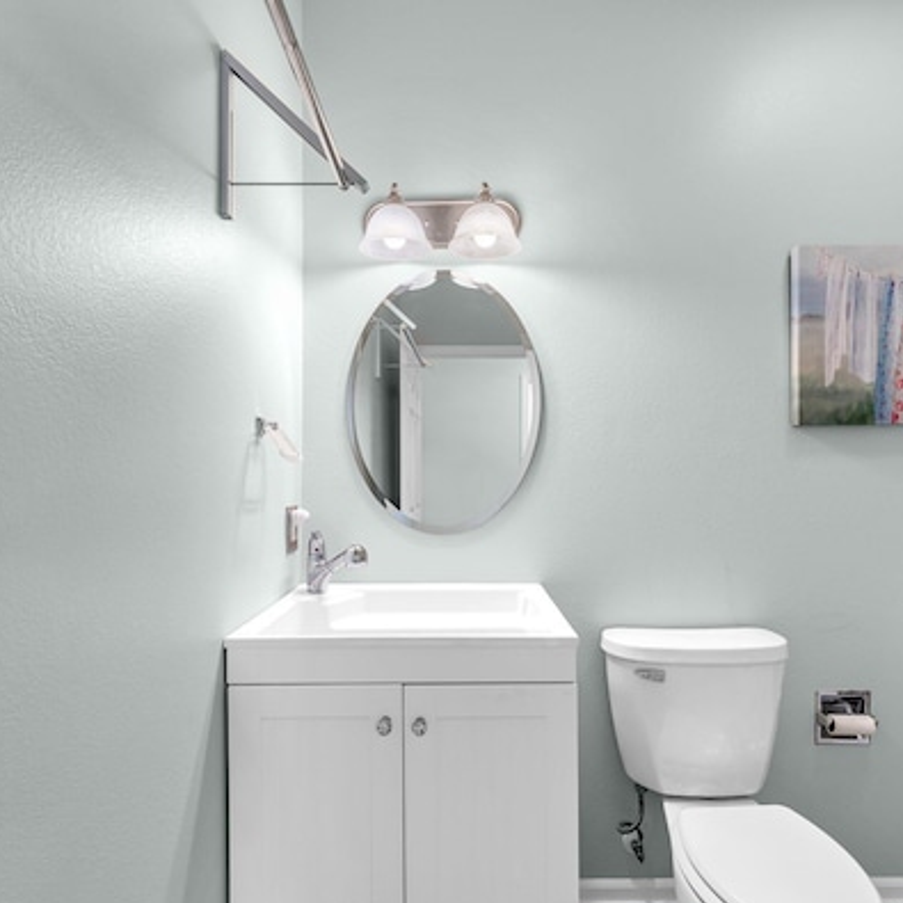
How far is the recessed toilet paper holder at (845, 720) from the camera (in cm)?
195.0
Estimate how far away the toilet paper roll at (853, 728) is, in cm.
186.2
